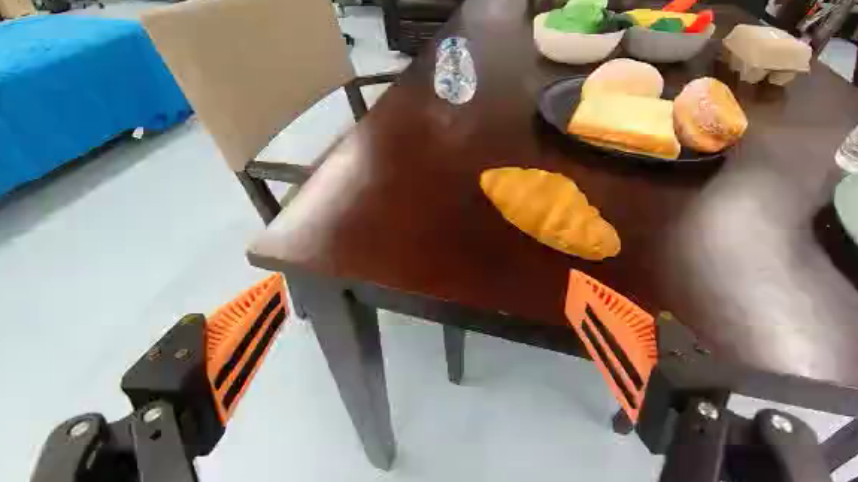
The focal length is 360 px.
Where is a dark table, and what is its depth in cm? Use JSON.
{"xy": [397, 220], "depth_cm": 34.6}
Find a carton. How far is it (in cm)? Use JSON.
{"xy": [766, 52], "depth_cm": 56.5}
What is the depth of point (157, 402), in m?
0.103
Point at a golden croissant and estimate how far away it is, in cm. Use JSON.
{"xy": [551, 212], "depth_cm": 30.3}
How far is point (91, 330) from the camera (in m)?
1.071
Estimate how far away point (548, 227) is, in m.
0.304
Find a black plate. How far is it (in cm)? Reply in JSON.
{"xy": [557, 105], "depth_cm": 52.3}
